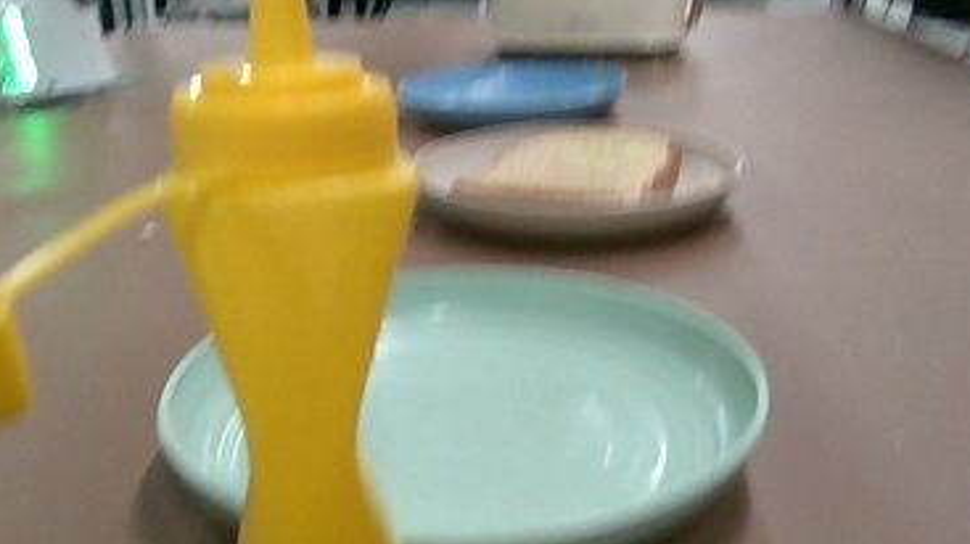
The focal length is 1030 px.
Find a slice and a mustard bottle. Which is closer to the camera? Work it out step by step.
Slice: at (566, 165), depth ≈ 62.5 cm
Mustard bottle: at (286, 194), depth ≈ 15.1 cm
Compare the depths: 15.1 < 62.5
Closer: mustard bottle
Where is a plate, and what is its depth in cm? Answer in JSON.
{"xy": [556, 415], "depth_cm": 35.1}
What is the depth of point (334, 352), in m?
0.16
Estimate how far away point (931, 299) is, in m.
0.46
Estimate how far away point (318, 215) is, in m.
0.15
